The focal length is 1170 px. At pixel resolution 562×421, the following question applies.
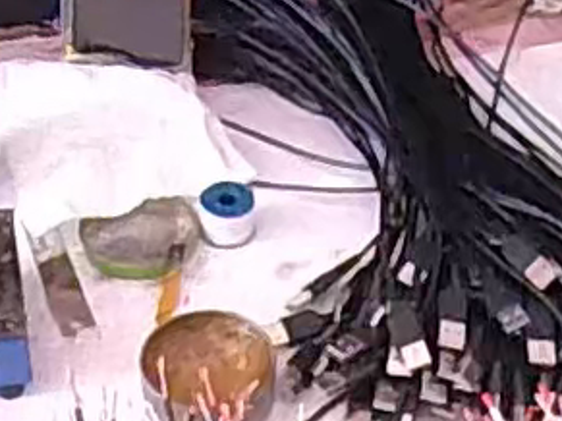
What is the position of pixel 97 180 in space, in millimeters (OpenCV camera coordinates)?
(-106, -17, 670)

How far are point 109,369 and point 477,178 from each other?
0.217 meters

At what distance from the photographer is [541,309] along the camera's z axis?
1.828ft

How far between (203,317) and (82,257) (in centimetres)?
9.9

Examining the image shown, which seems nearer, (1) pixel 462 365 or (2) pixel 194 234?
(1) pixel 462 365

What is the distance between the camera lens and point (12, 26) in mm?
821

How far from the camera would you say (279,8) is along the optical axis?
722 millimetres

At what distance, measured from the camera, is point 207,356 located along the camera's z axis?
0.563 metres

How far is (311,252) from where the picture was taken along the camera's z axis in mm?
647

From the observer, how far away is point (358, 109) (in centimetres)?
69.3

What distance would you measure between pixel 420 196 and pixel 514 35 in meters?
0.216

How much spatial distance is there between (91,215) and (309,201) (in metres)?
0.127

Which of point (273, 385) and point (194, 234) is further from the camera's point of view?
point (194, 234)

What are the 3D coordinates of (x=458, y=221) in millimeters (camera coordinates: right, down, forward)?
(89, 5, 597)

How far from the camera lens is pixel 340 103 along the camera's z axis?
0.707m

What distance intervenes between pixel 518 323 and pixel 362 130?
183 millimetres

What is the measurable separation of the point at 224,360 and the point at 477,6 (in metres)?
0.373

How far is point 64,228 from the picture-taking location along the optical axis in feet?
2.131

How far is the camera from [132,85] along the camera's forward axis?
724 millimetres

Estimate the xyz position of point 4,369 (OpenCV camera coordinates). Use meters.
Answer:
(-0.133, 0.077, 0.552)
